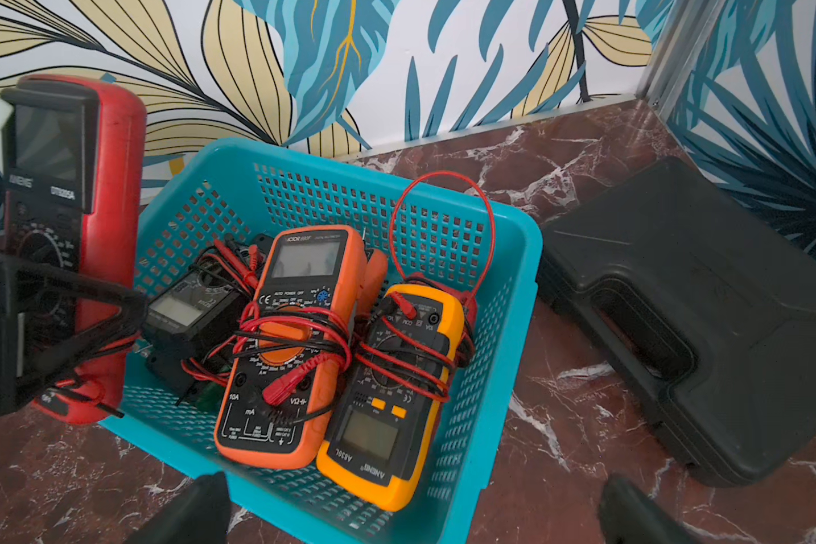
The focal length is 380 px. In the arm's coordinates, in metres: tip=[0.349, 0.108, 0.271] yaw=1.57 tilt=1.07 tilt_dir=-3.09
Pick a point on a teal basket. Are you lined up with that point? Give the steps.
Teal basket: pixel (520, 269)
Spot straight below the gripper: (434, 532)
Offset right in the image ≈ 0.073 m
Offset up in the image ≈ 0.161 m
Image right, in the arm's axes = (cos(yaw), sin(yaw)) = (cos(1.57), sin(1.57)) = (0.001, 1.000)
Image up, in the arm's axes = (-sin(yaw), cos(yaw)) = (-1.000, 0.001)
Move = offset right * image right + offset up * image up = 0.073 * (0.001, 1.000) + 0.161 * (-1.000, 0.001) = (-0.161, 0.073) m
New position = tip + move = (0.349, 0.108) + (-0.161, 0.073) = (0.188, 0.181) m
Distance to move = sqrt((-0.161)^2 + 0.073^2) = 0.177 m
Lined up (within 0.02 m)? 0.177 >= 0.02, so no
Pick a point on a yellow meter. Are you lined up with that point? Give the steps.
Yellow meter: pixel (390, 399)
Spot straight below the gripper: (434, 532)
Offset right in the image ≈ -0.028 m
Offset up in the image ≈ 0.073 m
Image right, in the arm's axes = (cos(yaw), sin(yaw)) = (cos(1.57), sin(1.57)) = (0.001, 1.000)
Image up, in the arm's axes = (-sin(yaw), cos(yaw)) = (-1.000, 0.001)
Move = offset right * image right + offset up * image up = -0.028 * (0.001, 1.000) + 0.073 * (-1.000, 0.001) = (-0.073, -0.028) m
New position = tip + move = (0.349, 0.108) + (-0.073, -0.028) = (0.276, 0.080) m
Distance to move = sqrt((-0.073)^2 + (-0.028)^2) = 0.078 m
Lined up (within 0.02 m)? 0.078 >= 0.02, so no
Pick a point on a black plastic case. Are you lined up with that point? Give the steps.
Black plastic case: pixel (727, 317)
Spot straight below the gripper: (434, 532)
Offset right in the image ≈ 0.238 m
Offset up in the image ≈ 0.137 m
Image right, in the arm's axes = (cos(yaw), sin(yaw)) = (cos(1.57), sin(1.57)) = (0.001, 1.000)
Image up, in the arm's axes = (-sin(yaw), cos(yaw)) = (-1.000, 0.001)
Move = offset right * image right + offset up * image up = 0.238 * (0.001, 1.000) + 0.137 * (-1.000, 0.001) = (-0.137, 0.238) m
New position = tip + move = (0.349, 0.108) + (-0.137, 0.238) = (0.212, 0.346) m
Distance to move = sqrt((-0.137)^2 + 0.238^2) = 0.275 m
Lined up (within 0.02 m)? 0.275 >= 0.02, so no
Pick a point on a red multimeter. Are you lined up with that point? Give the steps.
Red multimeter: pixel (108, 187)
Spot straight below the gripper: (434, 532)
Offset right in the image ≈ -0.171 m
Offset up in the image ≈ 0.146 m
Image right, in the arm's axes = (cos(yaw), sin(yaw)) = (cos(1.57), sin(1.57)) = (0.001, 1.000)
Image up, in the arm's axes = (-sin(yaw), cos(yaw)) = (-1.000, 0.001)
Move = offset right * image right + offset up * image up = -0.171 * (0.001, 1.000) + 0.146 * (-1.000, 0.001) = (-0.146, -0.171) m
New position = tip + move = (0.349, 0.108) + (-0.146, -0.171) = (0.203, -0.063) m
Distance to move = sqrt((-0.146)^2 + (-0.171)^2) = 0.225 m
Lined up (within 0.02 m)? 0.225 >= 0.02, so no
